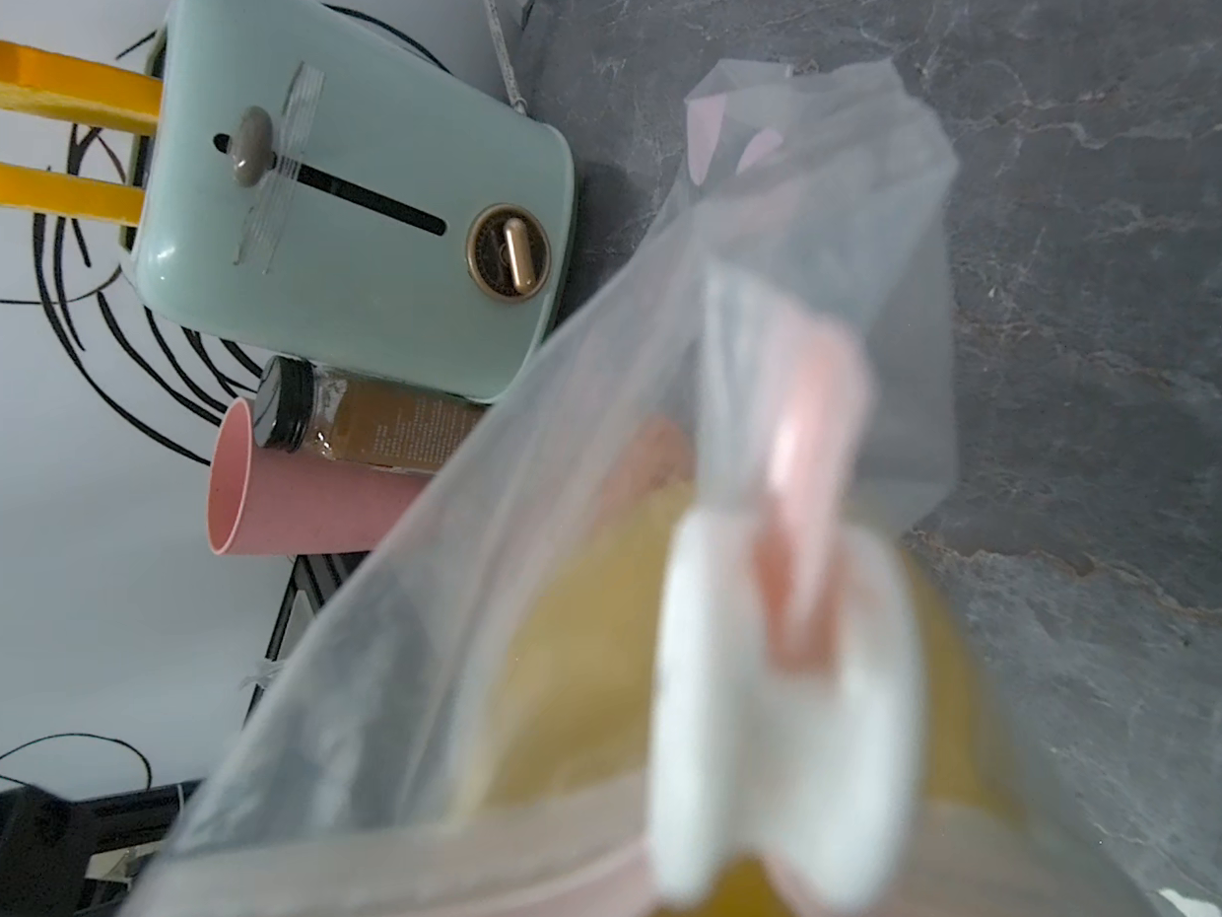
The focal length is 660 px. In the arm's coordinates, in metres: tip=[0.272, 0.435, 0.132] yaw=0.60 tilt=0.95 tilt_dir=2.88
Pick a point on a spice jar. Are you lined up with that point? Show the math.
Spice jar: at (365, 424)
Going straight down, the gripper lands at: (1000, 754)
Gap right in the image ~ -0.269 m
Gap up in the image ~ 0.120 m
Image right, in the arm's axes = (cos(yaw), sin(yaw)) = (cos(0.60), sin(0.60)) = (0.825, 0.565)
Image up, in the arm's axes = (-sin(yaw), cos(yaw)) = (-0.565, 0.825)
Move = gap right * image right + gap up * image up = -0.269 * (0.825, 0.565) + 0.120 * (-0.565, 0.825) = (-0.290, -0.053) m
Goal = tip + move = (0.272, 0.435) + (-0.290, -0.053) = (-0.018, 0.382) m
Length of the move = sqrt((-0.290)**2 + (-0.053)**2) = 0.295 m
Lined up (within 0.02 m)? 0.295 >= 0.02, so no
